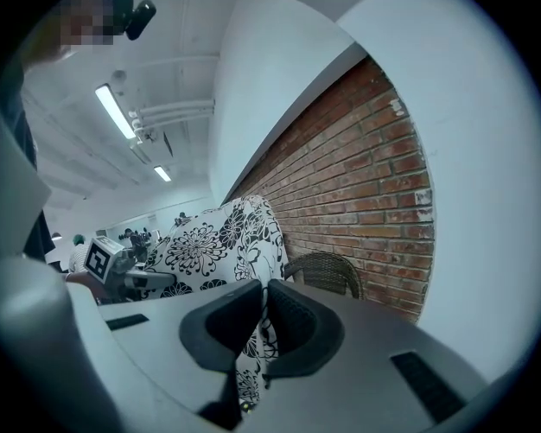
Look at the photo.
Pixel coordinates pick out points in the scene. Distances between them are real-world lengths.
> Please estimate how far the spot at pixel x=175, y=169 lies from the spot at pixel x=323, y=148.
457.9 cm
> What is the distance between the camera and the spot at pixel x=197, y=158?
342.6 cm
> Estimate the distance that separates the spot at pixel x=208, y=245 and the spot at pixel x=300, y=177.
69.9 cm
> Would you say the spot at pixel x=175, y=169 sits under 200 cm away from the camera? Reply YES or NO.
NO
